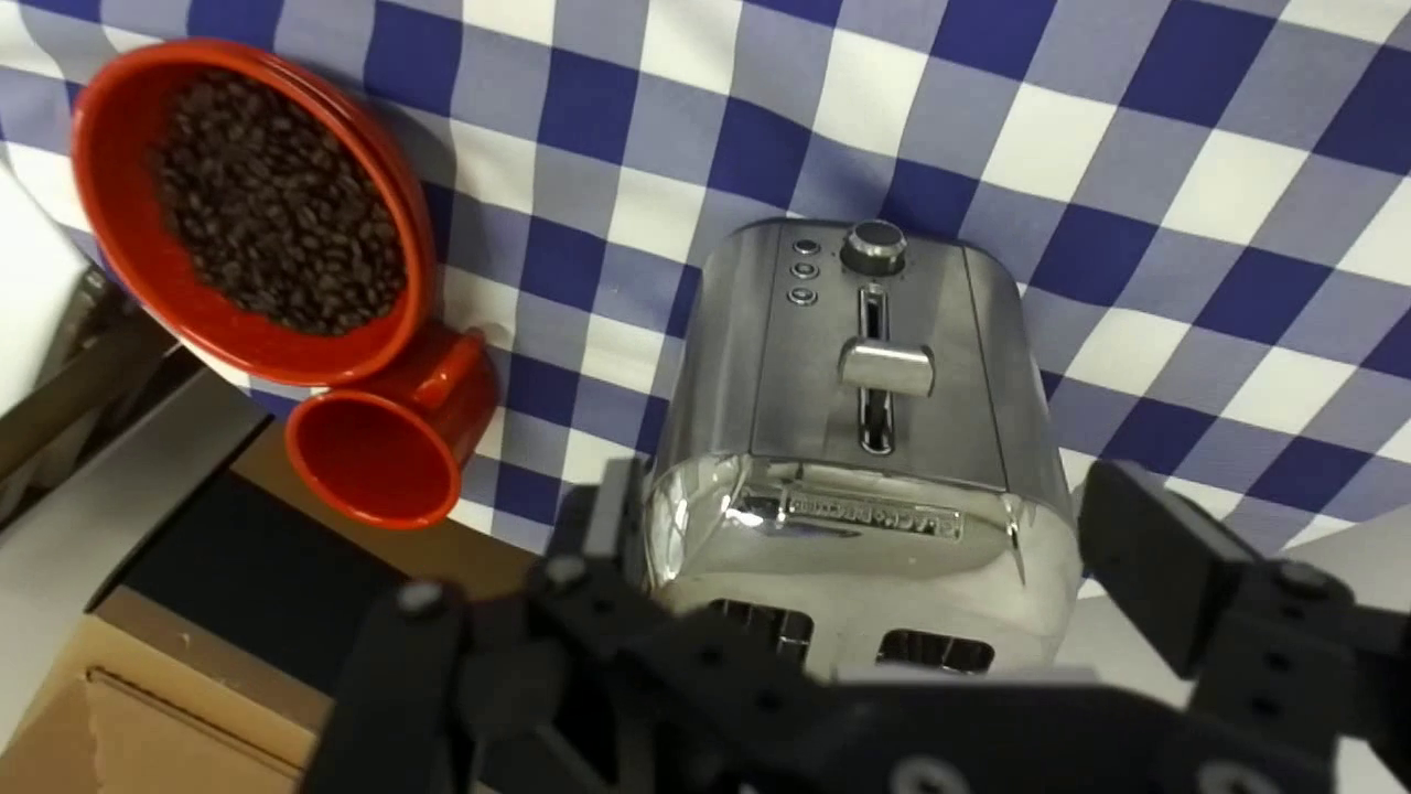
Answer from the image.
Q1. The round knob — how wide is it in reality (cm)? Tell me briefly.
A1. Just about 2.3 cm.

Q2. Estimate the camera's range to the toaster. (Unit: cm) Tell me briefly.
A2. Roughly 25.0 cm.

